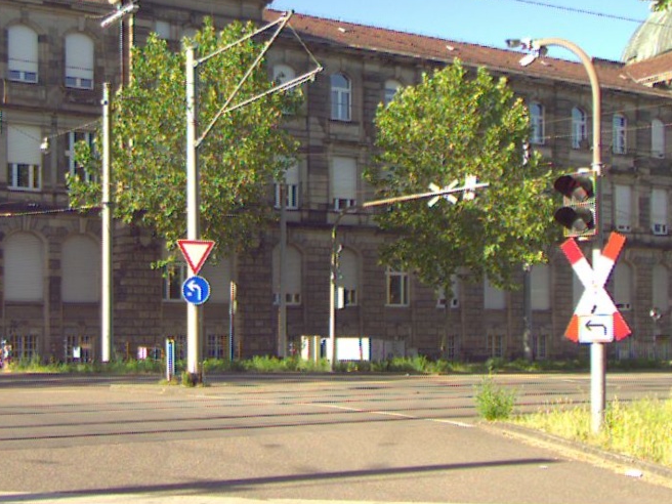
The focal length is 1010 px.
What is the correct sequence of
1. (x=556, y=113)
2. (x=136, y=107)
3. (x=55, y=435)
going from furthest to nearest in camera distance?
(x=556, y=113)
(x=136, y=107)
(x=55, y=435)

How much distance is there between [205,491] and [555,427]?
5.77 meters

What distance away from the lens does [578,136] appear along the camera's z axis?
64.5 meters

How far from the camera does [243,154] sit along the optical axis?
36057 mm

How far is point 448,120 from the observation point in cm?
4316

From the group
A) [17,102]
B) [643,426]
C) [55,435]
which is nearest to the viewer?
[55,435]

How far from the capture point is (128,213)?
43.4 m

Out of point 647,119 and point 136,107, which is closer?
point 136,107

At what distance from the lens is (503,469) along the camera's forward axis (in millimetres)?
10091

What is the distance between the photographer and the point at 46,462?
913 cm

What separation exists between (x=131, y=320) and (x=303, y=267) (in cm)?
1055

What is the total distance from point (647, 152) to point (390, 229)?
70.6 feet

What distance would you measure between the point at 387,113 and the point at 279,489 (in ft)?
121

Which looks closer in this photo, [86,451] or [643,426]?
[86,451]

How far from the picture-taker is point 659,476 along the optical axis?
402 inches

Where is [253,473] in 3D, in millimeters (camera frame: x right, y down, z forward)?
(-744, 1926, 9134)

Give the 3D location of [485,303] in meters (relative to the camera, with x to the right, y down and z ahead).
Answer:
(7.87, 2.80, 58.74)

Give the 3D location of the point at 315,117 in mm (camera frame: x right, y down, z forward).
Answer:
(-1195, -6403, 51685)

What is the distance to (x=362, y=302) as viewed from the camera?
5278 centimetres

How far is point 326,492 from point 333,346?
3274 centimetres

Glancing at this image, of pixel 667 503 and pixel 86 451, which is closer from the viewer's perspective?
pixel 667 503

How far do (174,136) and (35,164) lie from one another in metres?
7.95

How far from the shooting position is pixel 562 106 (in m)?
63.3
